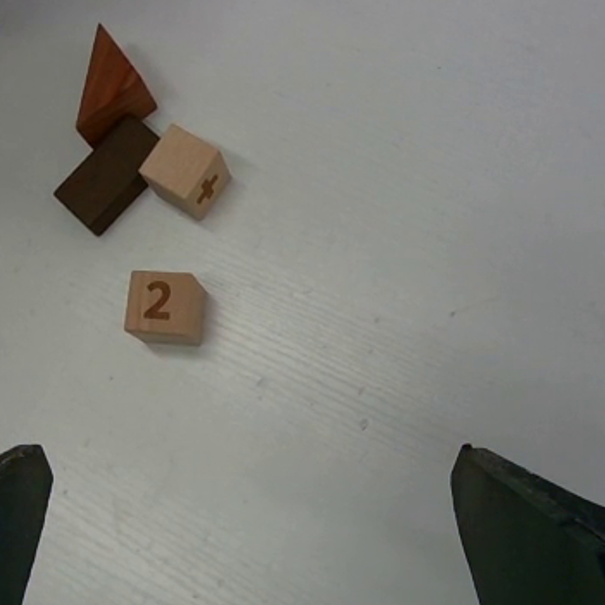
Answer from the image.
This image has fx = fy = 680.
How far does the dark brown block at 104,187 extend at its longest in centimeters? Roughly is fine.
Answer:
6 centimeters
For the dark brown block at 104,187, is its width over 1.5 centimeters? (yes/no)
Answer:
Yes
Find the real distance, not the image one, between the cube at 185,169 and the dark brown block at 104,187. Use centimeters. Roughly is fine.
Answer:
5 centimeters
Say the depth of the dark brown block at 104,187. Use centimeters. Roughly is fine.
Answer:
35 centimeters
